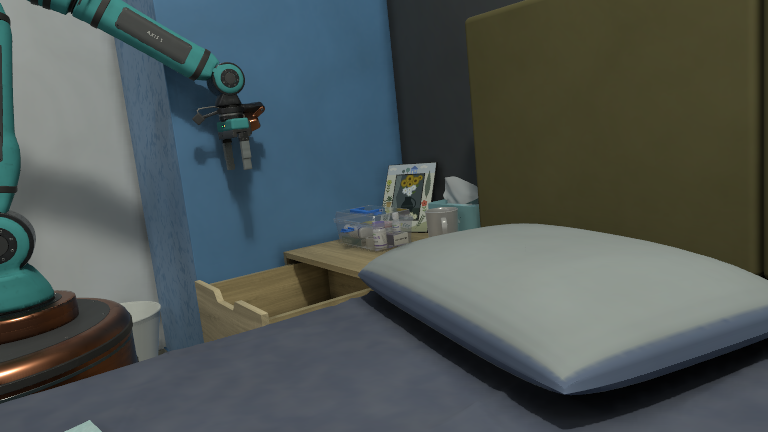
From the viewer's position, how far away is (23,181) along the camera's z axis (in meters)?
1.761

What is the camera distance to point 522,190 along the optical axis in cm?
128.8

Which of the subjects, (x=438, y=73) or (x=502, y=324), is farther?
(x=438, y=73)

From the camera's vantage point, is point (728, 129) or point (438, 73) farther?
point (438, 73)

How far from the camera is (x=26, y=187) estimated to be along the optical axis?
1.767 meters

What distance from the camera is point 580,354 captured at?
0.598 metres

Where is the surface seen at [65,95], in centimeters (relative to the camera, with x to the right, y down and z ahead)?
(-102.1, -38.6, 181.2)

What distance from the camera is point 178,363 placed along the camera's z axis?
2.891 ft

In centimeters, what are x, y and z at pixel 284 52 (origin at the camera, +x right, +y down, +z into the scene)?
(-29.7, -48.8, 168.8)

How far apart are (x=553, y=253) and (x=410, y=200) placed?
101.8 centimetres

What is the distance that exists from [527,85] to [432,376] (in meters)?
0.731

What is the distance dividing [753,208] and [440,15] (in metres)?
1.069

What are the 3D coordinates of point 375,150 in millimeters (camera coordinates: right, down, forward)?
(-29, -220, 1902)

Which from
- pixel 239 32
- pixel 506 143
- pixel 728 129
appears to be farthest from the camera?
pixel 239 32

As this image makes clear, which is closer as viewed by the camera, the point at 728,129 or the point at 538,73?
the point at 728,129

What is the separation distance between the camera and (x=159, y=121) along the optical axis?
161.1 centimetres

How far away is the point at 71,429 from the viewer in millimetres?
684

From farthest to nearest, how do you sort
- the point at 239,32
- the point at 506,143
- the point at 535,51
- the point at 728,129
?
1. the point at 239,32
2. the point at 506,143
3. the point at 535,51
4. the point at 728,129

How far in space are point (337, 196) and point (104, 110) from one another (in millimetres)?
832

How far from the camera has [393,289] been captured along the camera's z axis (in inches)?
37.23

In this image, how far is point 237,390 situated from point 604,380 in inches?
18.47

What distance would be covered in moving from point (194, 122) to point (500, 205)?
0.852 metres

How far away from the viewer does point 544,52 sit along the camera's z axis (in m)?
1.176
